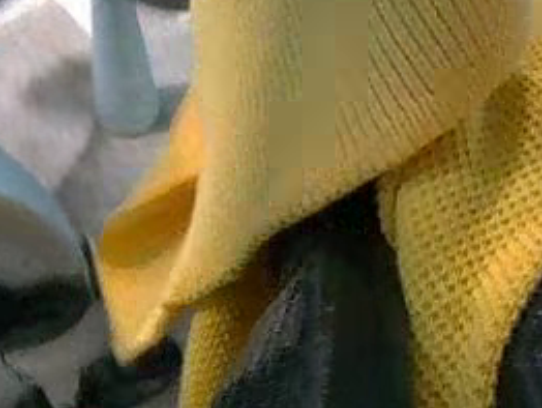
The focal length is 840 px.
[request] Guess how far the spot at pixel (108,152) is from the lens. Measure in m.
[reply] 1.10 meters
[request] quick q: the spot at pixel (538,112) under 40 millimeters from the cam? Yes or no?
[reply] no
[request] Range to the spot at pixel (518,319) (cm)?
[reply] 6 centimeters
